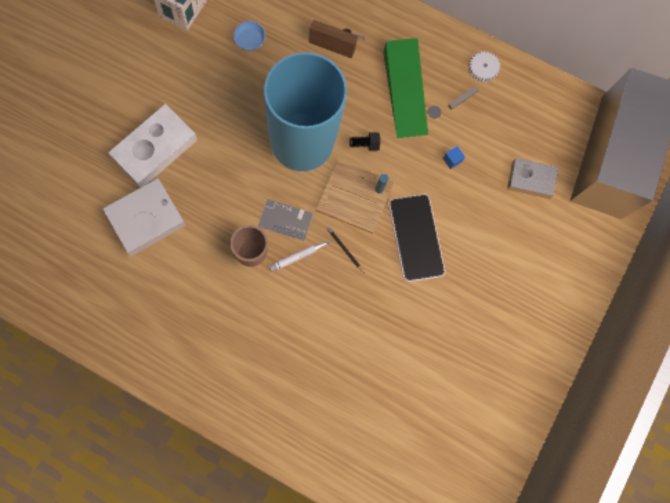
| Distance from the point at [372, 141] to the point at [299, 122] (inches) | 5.5 |
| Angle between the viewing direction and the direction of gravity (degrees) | 16 |
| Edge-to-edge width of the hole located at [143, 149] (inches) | 1.5 |
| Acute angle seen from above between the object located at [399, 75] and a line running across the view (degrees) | 82 |
